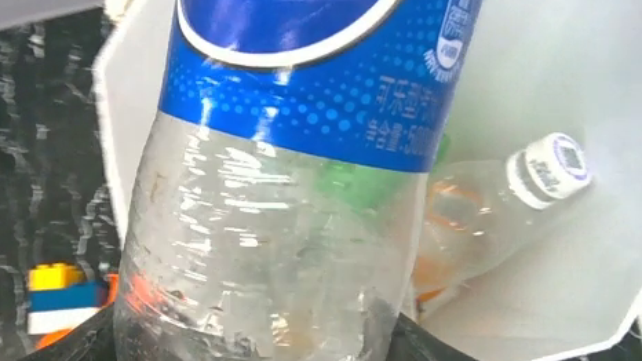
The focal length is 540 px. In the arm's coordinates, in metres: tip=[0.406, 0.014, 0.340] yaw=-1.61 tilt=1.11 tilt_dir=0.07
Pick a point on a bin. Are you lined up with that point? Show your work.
Bin: pixel (584, 43)
Going straight down, the gripper lands at: (251, 312)
Gap right in the image ~ 0.129 m
Gap up in the image ~ 0.124 m
Image right, in the arm's axes = (cos(yaw), sin(yaw)) = (cos(-1.61), sin(-1.61)) = (-0.039, -0.999)
Image up, in the arm's axes = (-sin(yaw), cos(yaw)) = (0.999, -0.039)
Move = gap right * image right + gap up * image up = 0.129 * (-0.039, -0.999) + 0.124 * (0.999, -0.039) = (0.119, -0.134) m
Goal = tip + move = (0.406, 0.014) + (0.119, -0.134) = (0.525, -0.120) m
Length of the move = sqrt(0.119**2 + (-0.134)**2) = 0.179 m
Lined up (within 0.02 m)? 0.179 >= 0.02, so no
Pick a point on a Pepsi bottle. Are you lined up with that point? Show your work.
Pepsi bottle: pixel (325, 18)
Going straight down, the gripper lands at: (251, 312)
Gap right in the image ~ 0.028 m
Gap up in the image ~ 0.041 m
Image right, in the arm's axes = (cos(yaw), sin(yaw)) = (cos(-1.61), sin(-1.61)) = (-0.039, -0.999)
Image up, in the arm's axes = (-sin(yaw), cos(yaw)) = (0.999, -0.039)
Move = gap right * image right + gap up * image up = 0.028 * (-0.039, -0.999) + 0.041 * (0.999, -0.039) = (0.040, -0.030) m
Goal = tip + move = (0.406, 0.014) + (0.040, -0.030) = (0.446, -0.016) m
Length of the move = sqrt(0.040**2 + (-0.030)**2) = 0.050 m
Lined up (within 0.02 m)? 0.050 >= 0.02, so no
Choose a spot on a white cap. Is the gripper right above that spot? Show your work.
White cap: pixel (549, 172)
Going straight down, the gripper lands at: (251, 312)
Gap right in the image ~ 0.115 m
Gap up in the image ~ 0.074 m
Image right, in the arm's axes = (cos(yaw), sin(yaw)) = (cos(-1.61), sin(-1.61)) = (-0.039, -0.999)
Image up, in the arm's axes = (-sin(yaw), cos(yaw)) = (0.999, -0.039)
Move = gap right * image right + gap up * image up = 0.115 * (-0.039, -0.999) + 0.074 * (0.999, -0.039) = (0.069, -0.118) m
Goal = tip + move = (0.406, 0.014) + (0.069, -0.118) = (0.475, -0.104) m
Length of the move = sqrt(0.069**2 + (-0.118)**2) = 0.137 m
Lined up (within 0.02 m)? 0.137 >= 0.02, so no
